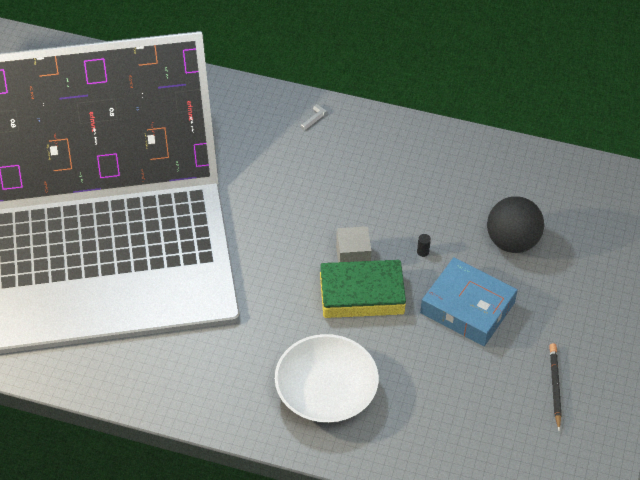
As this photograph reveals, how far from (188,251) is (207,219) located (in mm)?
53

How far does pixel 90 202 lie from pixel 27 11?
1.311 metres

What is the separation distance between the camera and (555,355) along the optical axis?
1.573m

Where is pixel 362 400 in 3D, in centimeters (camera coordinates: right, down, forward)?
(4.6, 17.4, 152.6)

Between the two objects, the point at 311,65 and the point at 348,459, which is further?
the point at 311,65

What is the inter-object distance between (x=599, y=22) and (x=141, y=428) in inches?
67.13

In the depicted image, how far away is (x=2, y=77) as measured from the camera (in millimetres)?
1635

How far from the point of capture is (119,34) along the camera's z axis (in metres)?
2.854

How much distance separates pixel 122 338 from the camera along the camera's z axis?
62.54 inches

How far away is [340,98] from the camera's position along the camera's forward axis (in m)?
1.823

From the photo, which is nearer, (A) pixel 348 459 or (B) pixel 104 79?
(A) pixel 348 459

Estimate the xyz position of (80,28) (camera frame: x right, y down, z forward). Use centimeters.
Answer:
(-48.6, -43.0, 286.3)

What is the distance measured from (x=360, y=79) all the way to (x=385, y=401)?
4.387ft

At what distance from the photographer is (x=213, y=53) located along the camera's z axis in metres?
2.824

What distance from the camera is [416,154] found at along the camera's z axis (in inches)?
69.50

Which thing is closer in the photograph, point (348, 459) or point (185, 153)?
point (348, 459)

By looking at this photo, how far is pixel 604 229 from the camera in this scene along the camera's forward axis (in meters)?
1.695
